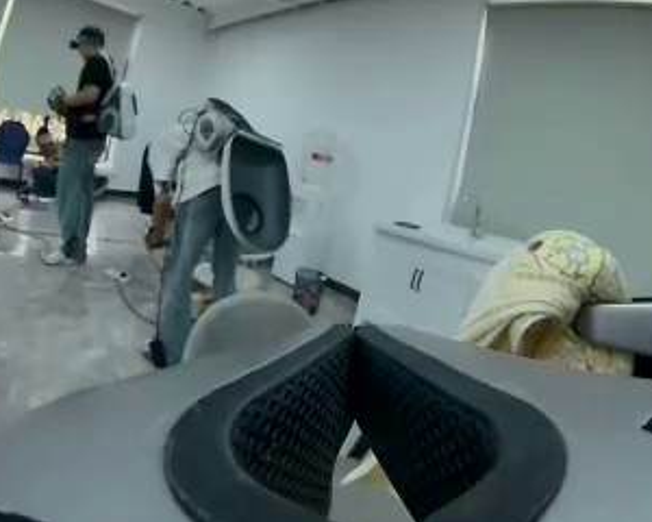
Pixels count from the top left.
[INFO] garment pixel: (546, 292)
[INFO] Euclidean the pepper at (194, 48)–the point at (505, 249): no pepper visible
